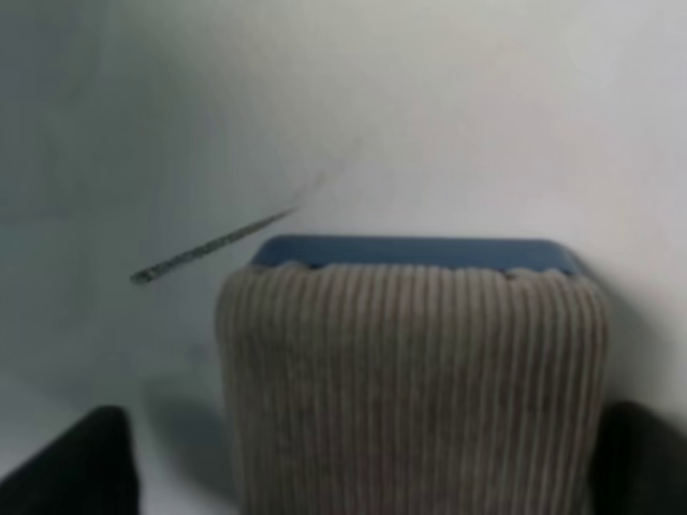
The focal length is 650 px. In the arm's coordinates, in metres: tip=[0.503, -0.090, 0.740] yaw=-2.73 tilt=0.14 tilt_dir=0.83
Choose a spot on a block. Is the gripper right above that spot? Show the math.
Block: pixel (413, 386)
Where the gripper would land: (359, 421)
Error right in the image ~ 0.008 m
Error up in the image ~ 0.021 m
Image right, in the arm's axes = (cos(yaw), sin(yaw)) = (cos(-2.73), sin(-2.73)) = (-0.916, -0.400)
Image up, in the arm's axes = (-sin(yaw), cos(yaw)) = (0.400, -0.916)
Move = error right * image right + error up * image up = 0.008 * (-0.916, -0.400) + 0.021 * (0.400, -0.916) = (0.001, -0.022) m
Goal = tip + move = (0.503, -0.090) + (0.001, -0.022) = (0.504, -0.112) m
Length of the move = sqrt(0.001**2 + (-0.022)**2) = 0.022 m
Lined up (within 0.02 m)? 0.022 >= 0.02, so no
